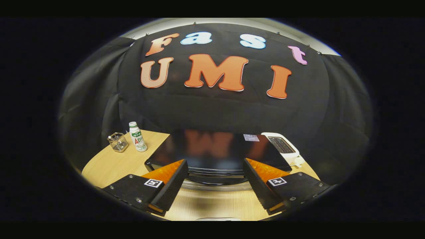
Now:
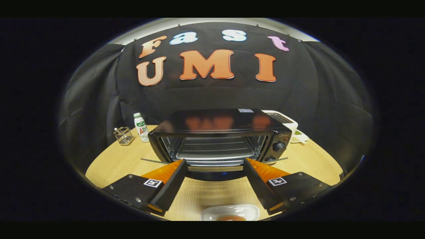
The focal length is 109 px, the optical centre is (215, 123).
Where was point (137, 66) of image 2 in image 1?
[142, 65]
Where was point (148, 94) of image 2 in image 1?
[149, 97]
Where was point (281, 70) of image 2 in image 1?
[294, 87]
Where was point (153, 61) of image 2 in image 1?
[159, 61]
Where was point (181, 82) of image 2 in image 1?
[185, 89]
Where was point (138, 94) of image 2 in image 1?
[139, 95]
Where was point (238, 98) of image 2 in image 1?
[243, 113]
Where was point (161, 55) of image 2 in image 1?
[169, 55]
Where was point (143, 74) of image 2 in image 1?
[147, 74]
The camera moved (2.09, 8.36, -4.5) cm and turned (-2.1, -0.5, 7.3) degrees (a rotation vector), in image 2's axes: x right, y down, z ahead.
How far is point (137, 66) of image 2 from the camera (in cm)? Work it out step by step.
In image 1: (142, 65)
Lens distortion: too large to triangulate
Depth: about 67.6 cm
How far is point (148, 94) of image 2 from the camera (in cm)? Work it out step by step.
In image 1: (149, 97)
Lens distortion: too large to triangulate
Depth: about 81.0 cm
